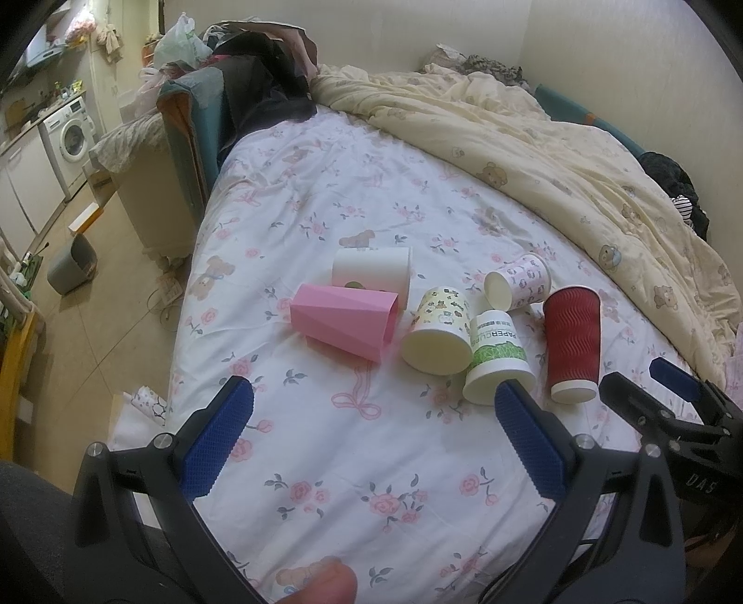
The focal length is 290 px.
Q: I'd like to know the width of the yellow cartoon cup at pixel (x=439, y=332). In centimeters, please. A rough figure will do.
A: 6 centimeters wide.
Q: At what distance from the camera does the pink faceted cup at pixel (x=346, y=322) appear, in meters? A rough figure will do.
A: That's 0.25 meters.
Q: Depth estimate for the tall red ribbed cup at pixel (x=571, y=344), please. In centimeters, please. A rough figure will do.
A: 27 centimeters from the camera.
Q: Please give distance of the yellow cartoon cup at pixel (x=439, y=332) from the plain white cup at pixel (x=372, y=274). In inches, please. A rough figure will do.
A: Close to 4 inches.
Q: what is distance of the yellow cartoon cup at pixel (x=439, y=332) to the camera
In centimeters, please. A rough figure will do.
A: The yellow cartoon cup at pixel (x=439, y=332) sits about 24 centimeters away.
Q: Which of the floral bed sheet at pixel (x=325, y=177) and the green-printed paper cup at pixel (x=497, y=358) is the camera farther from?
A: My answer is the floral bed sheet.
